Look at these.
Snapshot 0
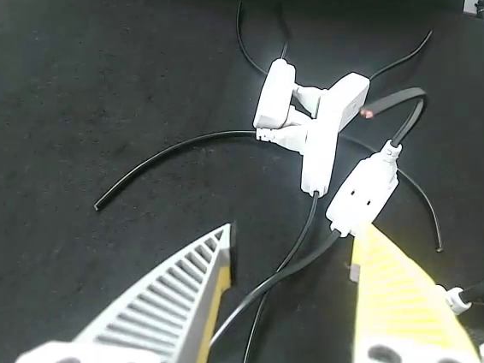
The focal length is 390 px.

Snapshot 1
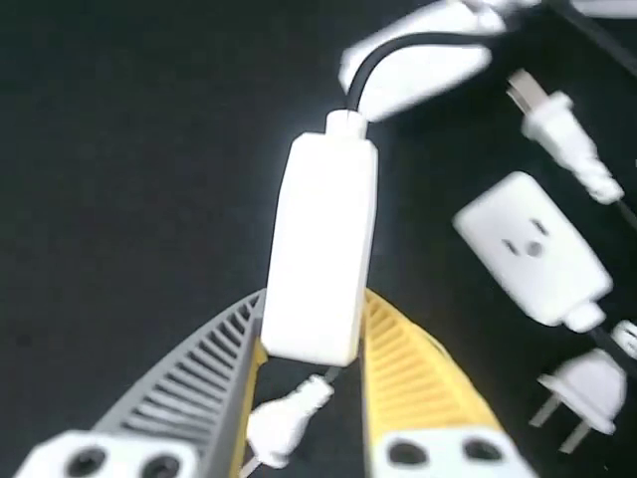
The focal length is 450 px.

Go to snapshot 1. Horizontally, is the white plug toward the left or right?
Right.
